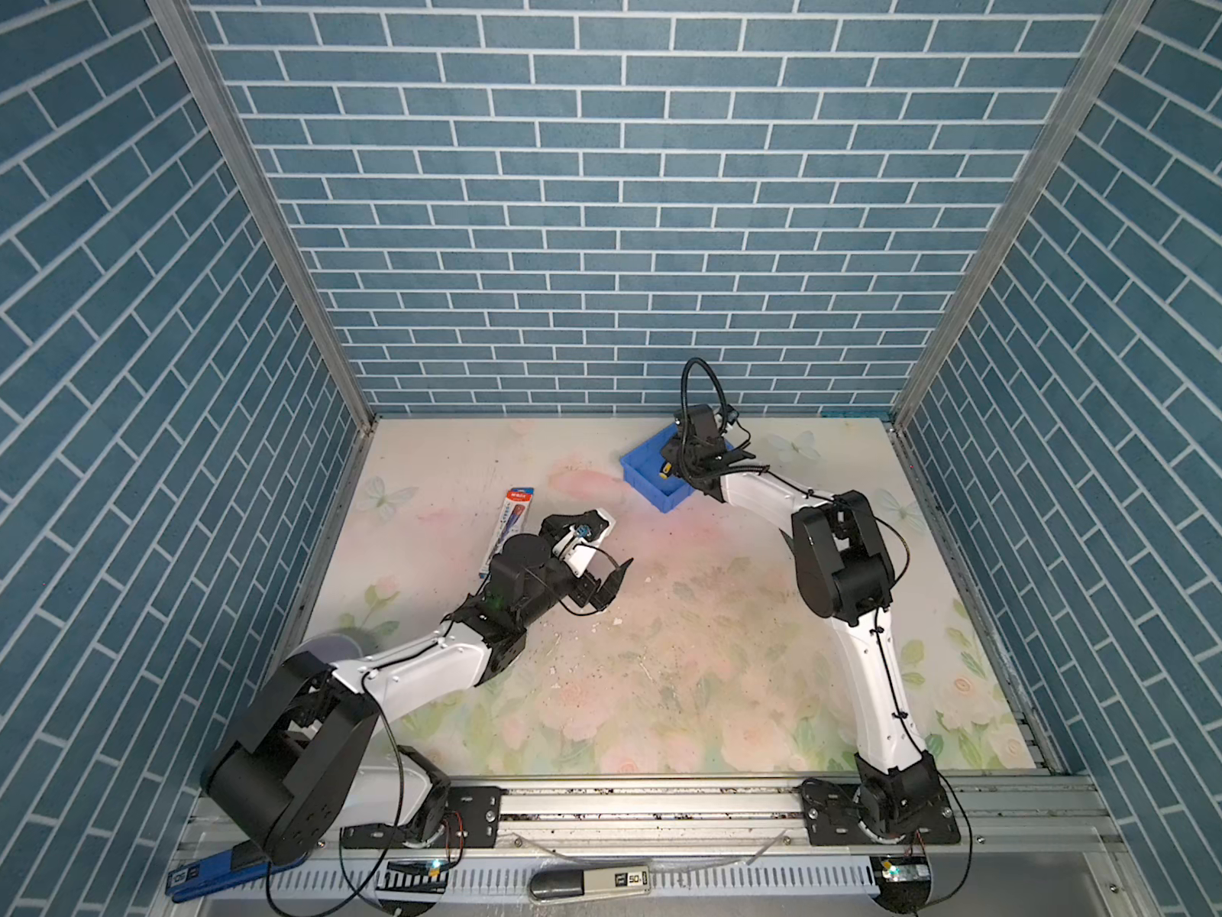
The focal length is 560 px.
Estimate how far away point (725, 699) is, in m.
0.861
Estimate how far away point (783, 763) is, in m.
0.805
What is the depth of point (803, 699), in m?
0.862
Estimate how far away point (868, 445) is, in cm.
120.8
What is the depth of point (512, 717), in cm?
84.0
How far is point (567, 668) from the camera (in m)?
0.888
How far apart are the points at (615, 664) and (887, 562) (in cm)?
44.6
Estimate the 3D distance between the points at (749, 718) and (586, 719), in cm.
24.5
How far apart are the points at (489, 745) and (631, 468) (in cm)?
52.6
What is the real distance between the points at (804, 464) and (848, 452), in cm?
10.9
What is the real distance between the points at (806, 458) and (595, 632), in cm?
57.3
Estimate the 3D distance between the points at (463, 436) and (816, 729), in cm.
85.2
